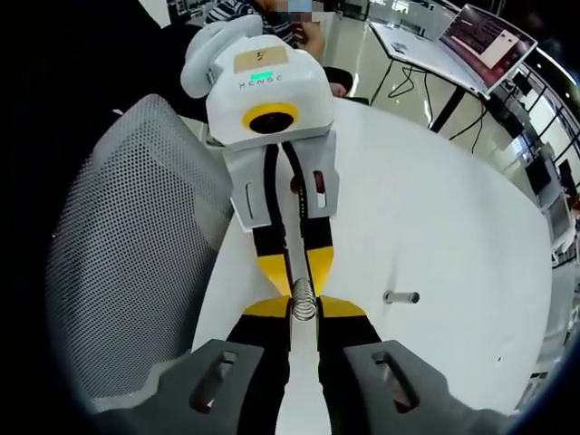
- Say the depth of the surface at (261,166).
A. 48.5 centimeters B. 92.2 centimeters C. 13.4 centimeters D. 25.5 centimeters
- C
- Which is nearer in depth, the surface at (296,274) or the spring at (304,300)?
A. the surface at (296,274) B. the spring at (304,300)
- B
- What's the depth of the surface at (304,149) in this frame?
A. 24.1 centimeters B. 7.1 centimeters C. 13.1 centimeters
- C
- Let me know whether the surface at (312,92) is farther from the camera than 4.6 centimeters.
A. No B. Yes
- B
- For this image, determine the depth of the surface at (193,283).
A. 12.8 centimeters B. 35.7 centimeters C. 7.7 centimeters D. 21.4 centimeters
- D
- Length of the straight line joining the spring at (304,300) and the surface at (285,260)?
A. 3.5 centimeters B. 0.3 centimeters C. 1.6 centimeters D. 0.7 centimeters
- A
